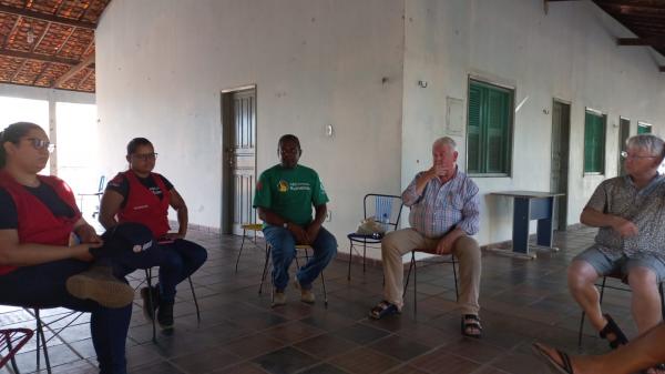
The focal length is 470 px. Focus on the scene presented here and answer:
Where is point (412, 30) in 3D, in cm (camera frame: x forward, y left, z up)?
(443, -75, 146)

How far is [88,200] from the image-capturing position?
11.6 metres

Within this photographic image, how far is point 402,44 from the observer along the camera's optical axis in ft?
14.3

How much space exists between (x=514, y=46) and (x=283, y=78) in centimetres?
286

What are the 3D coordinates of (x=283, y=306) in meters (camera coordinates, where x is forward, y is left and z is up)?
(3.31, 0.35, -0.84)

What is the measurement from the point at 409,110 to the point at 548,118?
3.09 meters

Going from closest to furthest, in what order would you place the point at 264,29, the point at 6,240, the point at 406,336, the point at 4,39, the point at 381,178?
1. the point at 6,240
2. the point at 406,336
3. the point at 381,178
4. the point at 264,29
5. the point at 4,39

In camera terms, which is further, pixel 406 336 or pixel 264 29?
pixel 264 29

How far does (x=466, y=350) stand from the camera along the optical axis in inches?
102

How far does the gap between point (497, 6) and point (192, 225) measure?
5079mm

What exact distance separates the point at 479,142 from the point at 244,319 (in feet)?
11.9

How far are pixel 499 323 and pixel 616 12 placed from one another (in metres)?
7.60

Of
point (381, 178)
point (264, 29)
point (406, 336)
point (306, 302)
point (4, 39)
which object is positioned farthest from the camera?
point (4, 39)

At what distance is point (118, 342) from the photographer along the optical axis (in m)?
1.97

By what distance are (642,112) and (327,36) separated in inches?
335

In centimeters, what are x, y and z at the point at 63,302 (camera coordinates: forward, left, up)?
(195, 111, -48)

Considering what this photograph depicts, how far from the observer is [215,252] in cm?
531

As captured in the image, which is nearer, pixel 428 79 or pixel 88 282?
pixel 88 282

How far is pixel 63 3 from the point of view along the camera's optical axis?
8.73 m

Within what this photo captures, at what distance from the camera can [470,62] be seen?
515cm

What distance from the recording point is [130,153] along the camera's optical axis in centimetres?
278

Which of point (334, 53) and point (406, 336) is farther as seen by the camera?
point (334, 53)

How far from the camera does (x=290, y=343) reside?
2.65m
